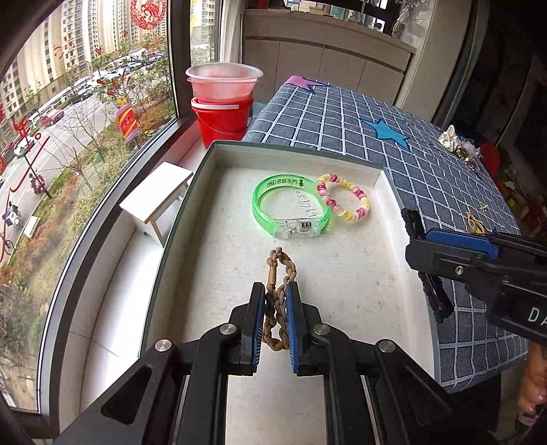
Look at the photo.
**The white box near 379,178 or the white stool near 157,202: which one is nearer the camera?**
The white box.

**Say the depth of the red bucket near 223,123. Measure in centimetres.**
92.9cm.

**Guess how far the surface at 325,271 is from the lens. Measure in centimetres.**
17.3cm.

